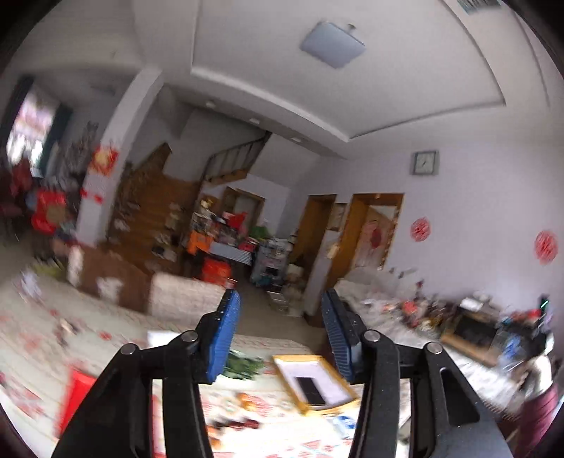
Distance (the blurred orange fruit at (x=247, y=399), the yellow-rimmed tray at (x=313, y=381))	1.0 feet
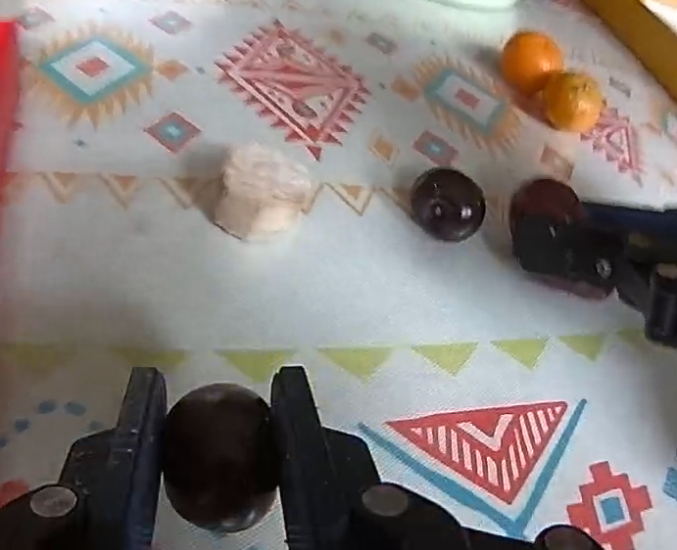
Distance (the dark round plum at (x=221, y=457), pixel (x=44, y=188))	0.4 feet
